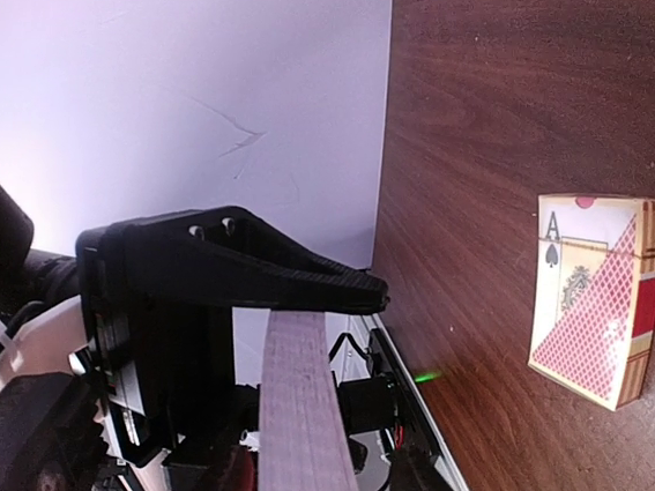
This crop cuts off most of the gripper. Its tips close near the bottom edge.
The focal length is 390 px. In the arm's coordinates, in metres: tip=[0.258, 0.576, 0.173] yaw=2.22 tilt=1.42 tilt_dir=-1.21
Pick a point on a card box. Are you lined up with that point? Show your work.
Card box: pixel (592, 297)
Where the gripper would land if it went straight down: (320, 466)
Error right in the image ≈ -0.036 m (measured in the arm's xy plane; from this camera angle, the point appears right of the landing spot)
Error up in the image ≈ 0.027 m
Image right, in the arm's axes = (cos(yaw), sin(yaw)) = (cos(2.22), sin(2.22)) = (-0.605, 0.797)
Image up, in the arm's axes = (-sin(yaw), cos(yaw)) = (-0.797, -0.605)
Move = error right × image right + error up × image up = -0.036 × (-0.605, 0.797) + 0.027 × (-0.797, -0.605) = (0.000, -0.045) m
New position = tip + move = (0.258, 0.576) + (0.000, -0.045) = (0.258, 0.531) m
Length of the move = √(0.000² + (-0.045)²) = 0.045 m
Lined up (within 0.02 m)? 0.045 ≥ 0.02, so no
